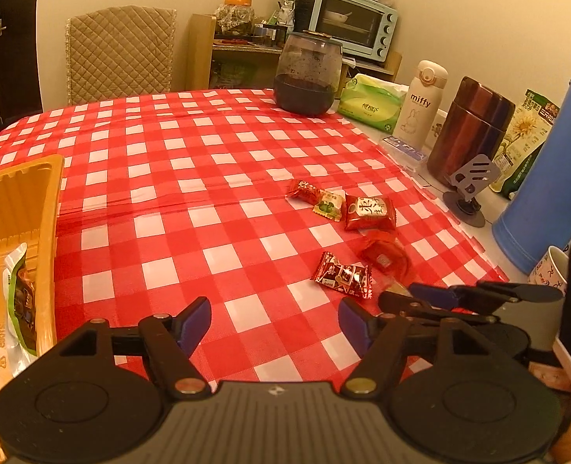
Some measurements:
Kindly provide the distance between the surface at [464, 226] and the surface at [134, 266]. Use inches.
17.2 inches.
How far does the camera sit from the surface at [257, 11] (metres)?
1.091 metres.
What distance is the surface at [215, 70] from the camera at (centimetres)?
120.0 centimetres.
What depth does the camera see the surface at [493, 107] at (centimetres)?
36.1 centimetres.
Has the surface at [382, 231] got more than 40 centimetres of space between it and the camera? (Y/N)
N.
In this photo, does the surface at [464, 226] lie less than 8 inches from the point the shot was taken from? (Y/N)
N.
